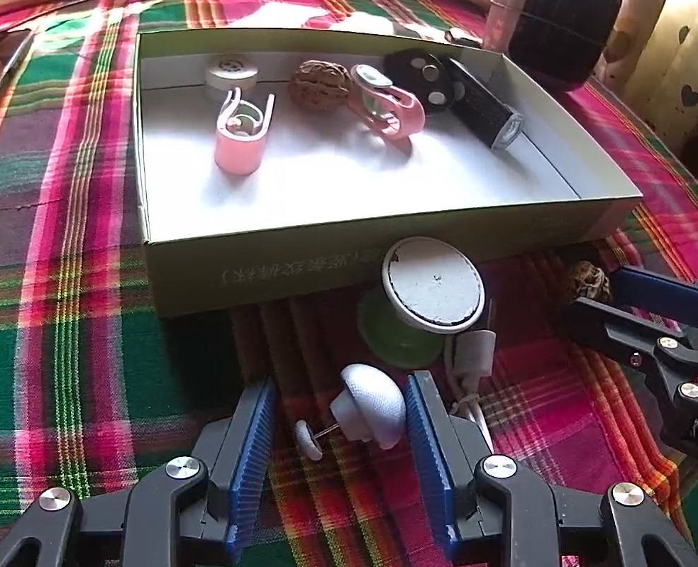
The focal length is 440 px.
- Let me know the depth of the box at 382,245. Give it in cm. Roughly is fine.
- 14 centimetres.
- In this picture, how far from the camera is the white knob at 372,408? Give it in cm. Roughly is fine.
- 11 centimetres.
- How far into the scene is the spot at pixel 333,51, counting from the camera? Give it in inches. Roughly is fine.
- 9 inches.
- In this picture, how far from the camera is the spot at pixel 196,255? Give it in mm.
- 111 millimetres.
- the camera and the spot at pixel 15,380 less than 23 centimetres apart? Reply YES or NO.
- YES.
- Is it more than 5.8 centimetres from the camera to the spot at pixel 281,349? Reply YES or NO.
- YES.
